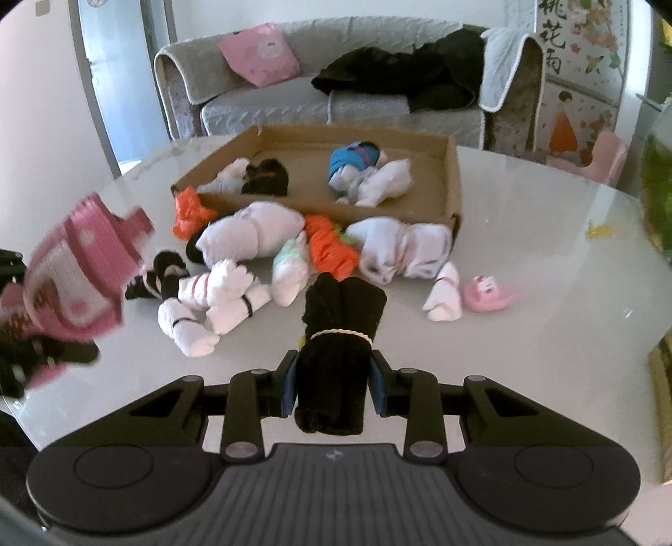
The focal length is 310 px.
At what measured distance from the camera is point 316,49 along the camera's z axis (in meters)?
1.289

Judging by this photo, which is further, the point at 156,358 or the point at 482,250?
the point at 482,250

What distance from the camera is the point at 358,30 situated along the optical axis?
1185 mm

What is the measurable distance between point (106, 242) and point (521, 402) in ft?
0.655

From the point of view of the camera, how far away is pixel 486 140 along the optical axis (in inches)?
38.87

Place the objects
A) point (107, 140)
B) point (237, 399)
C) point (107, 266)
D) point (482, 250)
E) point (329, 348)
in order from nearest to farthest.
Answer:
point (237, 399) < point (329, 348) < point (107, 266) < point (482, 250) < point (107, 140)

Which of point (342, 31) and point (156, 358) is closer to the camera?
point (156, 358)

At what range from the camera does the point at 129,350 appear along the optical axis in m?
0.232

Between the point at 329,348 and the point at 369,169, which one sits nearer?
the point at 329,348

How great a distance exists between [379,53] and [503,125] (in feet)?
1.818

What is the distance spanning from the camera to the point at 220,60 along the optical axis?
114.6 centimetres

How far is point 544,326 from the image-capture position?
0.740 ft

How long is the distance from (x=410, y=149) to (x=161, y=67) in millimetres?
1339

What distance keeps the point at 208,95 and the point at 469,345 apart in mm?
1496

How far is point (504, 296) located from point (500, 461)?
8.75 inches

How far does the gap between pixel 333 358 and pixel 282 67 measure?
64.29 inches

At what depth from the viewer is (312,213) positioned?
0.289 m

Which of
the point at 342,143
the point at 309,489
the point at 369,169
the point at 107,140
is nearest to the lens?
the point at 309,489

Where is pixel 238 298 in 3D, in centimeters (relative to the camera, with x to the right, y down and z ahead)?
(-7.4, 0.8, 23.3)

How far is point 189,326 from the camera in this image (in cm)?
22.1

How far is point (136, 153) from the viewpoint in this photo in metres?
1.938

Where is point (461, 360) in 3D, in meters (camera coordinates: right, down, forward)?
(0.093, 0.053, 0.213)

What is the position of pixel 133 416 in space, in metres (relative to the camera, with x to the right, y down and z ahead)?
(-0.049, 0.032, 0.060)
